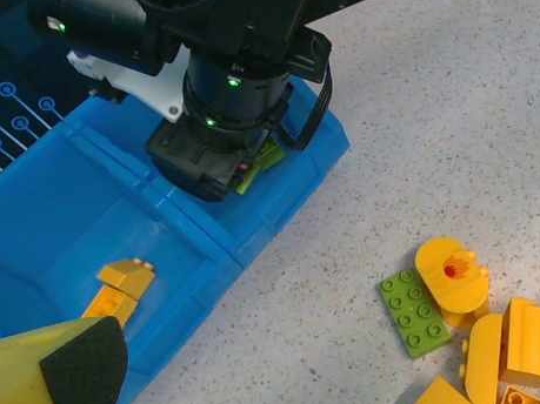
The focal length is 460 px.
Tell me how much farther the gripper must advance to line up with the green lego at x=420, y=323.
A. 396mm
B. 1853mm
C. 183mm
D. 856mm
C.
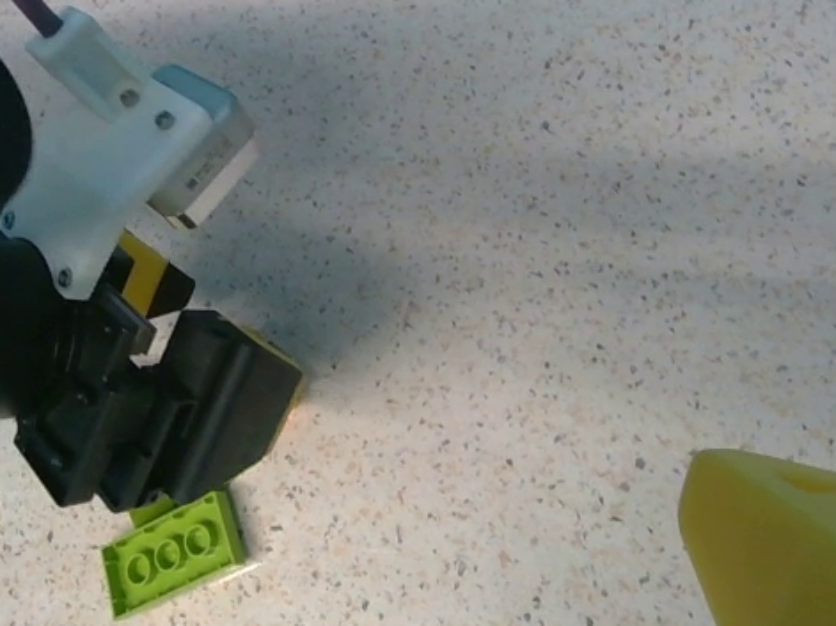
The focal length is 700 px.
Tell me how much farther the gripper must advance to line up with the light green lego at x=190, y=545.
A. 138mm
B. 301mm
A.
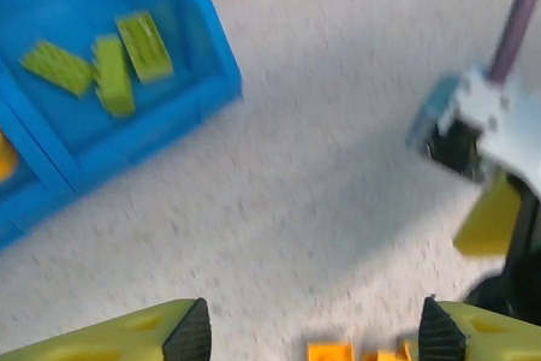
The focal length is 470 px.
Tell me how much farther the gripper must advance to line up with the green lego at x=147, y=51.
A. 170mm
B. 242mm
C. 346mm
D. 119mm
C.
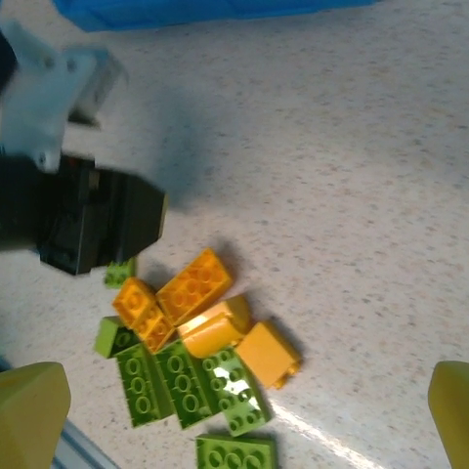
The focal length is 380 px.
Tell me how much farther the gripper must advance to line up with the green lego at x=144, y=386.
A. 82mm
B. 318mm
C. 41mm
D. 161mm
D.
